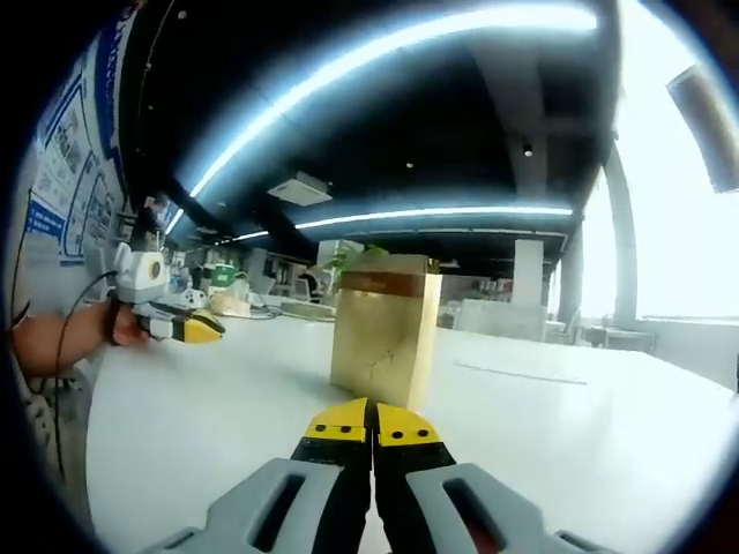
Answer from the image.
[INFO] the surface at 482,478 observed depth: 5 cm
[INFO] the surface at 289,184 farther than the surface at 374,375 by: 332 cm
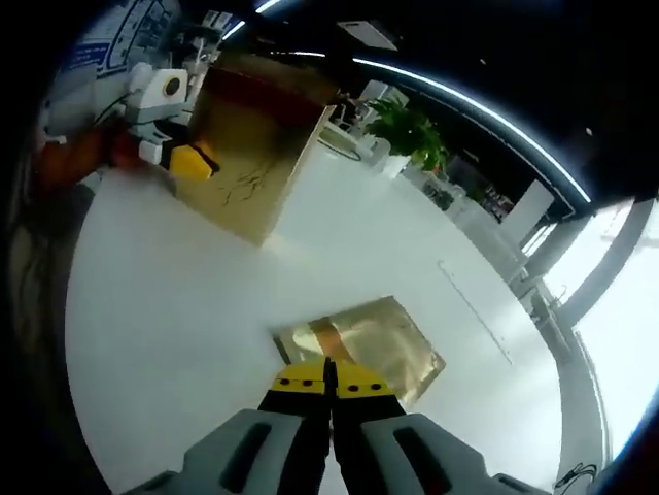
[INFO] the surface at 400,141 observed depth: 70 cm
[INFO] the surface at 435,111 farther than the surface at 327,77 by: 439 cm
